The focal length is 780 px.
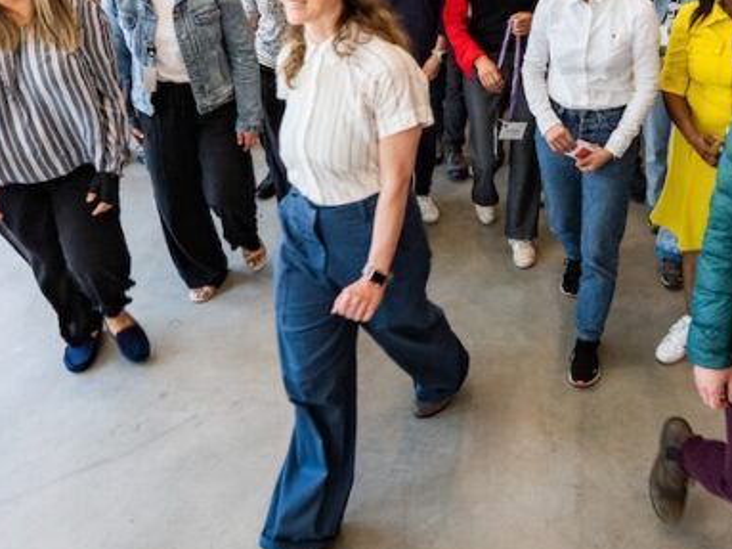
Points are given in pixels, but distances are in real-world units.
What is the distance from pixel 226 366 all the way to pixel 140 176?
217 cm

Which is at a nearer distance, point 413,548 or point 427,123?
point 427,123

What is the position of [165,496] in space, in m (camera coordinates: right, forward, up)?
(-0.59, 2.83, -0.68)

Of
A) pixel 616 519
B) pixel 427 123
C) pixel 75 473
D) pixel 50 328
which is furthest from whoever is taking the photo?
pixel 50 328

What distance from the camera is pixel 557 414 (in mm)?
2857

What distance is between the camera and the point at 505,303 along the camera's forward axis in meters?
3.51

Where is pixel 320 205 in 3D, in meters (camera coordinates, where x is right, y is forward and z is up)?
(-0.11, 2.19, 0.19)

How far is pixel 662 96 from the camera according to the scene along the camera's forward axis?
8.82 ft

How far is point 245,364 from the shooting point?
336cm

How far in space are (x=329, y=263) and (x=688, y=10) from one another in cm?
152

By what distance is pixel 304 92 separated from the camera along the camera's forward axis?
82.6 inches

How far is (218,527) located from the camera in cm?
268

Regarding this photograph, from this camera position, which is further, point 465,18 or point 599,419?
point 465,18

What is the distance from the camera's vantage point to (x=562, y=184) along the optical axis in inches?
110

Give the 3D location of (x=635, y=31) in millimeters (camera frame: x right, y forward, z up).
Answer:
(912, 2478, 828)

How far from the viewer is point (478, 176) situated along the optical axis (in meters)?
4.03

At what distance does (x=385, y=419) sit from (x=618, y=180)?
1199 millimetres

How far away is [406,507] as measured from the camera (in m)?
2.61

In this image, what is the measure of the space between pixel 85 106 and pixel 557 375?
1939mm

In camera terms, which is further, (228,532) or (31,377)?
(31,377)

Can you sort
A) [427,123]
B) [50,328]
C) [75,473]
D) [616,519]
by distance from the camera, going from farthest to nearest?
1. [50,328]
2. [75,473]
3. [616,519]
4. [427,123]

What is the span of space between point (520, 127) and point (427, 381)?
1.14 m

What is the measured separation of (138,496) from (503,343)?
54.1 inches
